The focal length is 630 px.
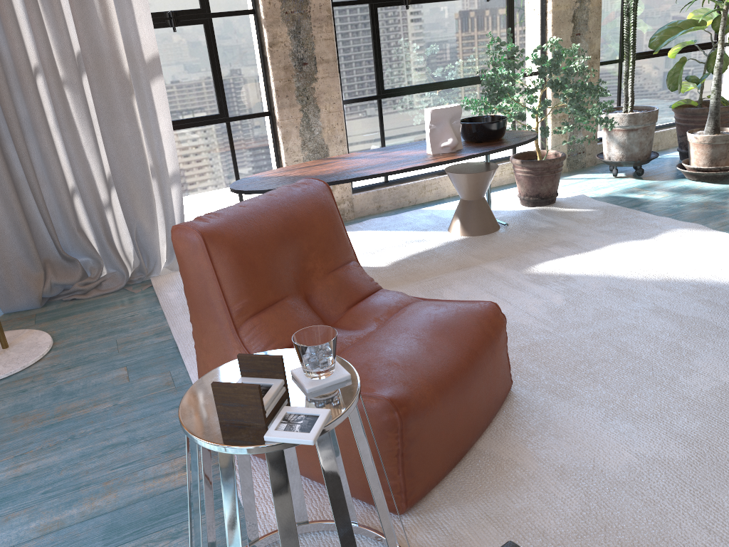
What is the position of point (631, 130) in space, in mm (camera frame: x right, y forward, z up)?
(1976, 4666, 1055)

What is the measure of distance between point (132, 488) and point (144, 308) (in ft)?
5.06

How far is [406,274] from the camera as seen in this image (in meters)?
3.40

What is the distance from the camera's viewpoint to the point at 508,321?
2.77m

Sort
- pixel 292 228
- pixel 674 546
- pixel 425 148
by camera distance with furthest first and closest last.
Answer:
pixel 425 148, pixel 292 228, pixel 674 546

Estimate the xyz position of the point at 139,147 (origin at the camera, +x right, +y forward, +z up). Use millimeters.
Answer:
(-1258, 3537, 704)

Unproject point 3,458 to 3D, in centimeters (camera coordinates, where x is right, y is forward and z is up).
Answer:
(-126, 220, -64)

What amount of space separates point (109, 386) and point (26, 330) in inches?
35.6

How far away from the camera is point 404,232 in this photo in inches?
162

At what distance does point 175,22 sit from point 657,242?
3.05 m

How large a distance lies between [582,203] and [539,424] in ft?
8.65

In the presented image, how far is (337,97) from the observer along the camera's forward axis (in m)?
4.24

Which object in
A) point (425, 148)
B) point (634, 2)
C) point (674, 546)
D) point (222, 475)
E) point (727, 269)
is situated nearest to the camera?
point (222, 475)

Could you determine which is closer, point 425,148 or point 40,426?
point 40,426

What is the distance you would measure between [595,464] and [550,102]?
2.80 m

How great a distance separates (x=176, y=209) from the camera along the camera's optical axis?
3.81 m

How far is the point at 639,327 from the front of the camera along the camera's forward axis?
2599 millimetres

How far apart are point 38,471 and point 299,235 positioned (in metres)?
1.17

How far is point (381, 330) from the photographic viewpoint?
2.05 m

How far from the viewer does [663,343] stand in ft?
8.06

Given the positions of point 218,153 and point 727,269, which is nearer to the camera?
point 727,269

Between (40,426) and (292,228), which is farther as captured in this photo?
(40,426)

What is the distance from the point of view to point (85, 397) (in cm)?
254
